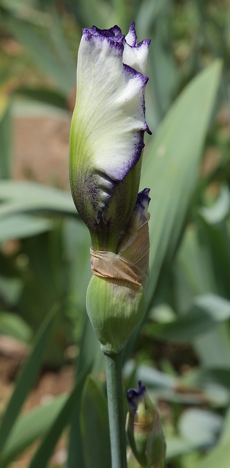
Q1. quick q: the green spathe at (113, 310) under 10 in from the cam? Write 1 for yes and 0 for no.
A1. 1

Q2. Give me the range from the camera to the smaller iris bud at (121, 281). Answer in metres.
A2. 0.219 m

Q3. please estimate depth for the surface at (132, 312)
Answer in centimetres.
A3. 21.9 cm

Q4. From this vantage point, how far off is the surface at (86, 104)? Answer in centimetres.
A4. 21.1 cm

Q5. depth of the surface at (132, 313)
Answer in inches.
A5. 8.6 in

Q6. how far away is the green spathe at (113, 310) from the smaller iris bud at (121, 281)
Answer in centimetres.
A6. 1.0 cm

